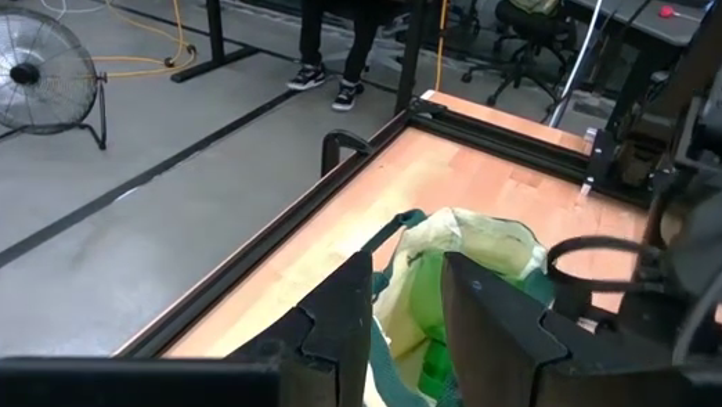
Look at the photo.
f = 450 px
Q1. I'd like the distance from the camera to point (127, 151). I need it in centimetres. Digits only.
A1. 218.5

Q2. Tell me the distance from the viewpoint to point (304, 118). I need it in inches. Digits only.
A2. 102.9

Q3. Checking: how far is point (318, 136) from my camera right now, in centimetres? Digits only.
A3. 244.9

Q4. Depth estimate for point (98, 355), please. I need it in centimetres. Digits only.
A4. 131.1

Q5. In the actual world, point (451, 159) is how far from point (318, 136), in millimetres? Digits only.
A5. 1775

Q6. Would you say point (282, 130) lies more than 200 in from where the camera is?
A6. No.

